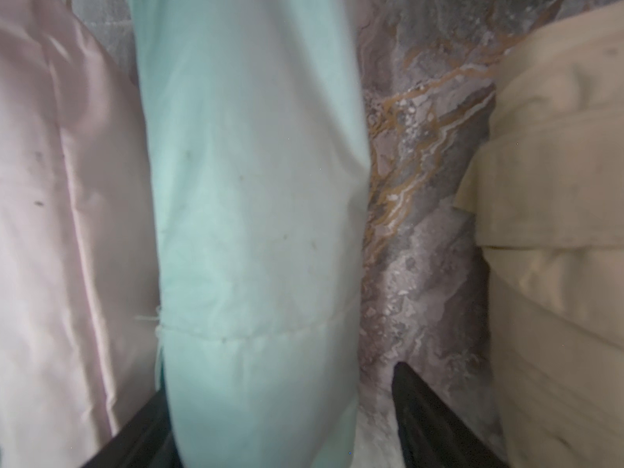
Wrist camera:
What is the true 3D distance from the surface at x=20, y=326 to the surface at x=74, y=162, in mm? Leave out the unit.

41

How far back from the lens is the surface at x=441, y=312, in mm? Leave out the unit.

107

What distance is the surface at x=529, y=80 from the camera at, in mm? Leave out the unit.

73

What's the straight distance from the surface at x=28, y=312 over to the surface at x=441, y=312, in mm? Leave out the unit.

130

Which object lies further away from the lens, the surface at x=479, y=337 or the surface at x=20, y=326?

surface at x=479, y=337

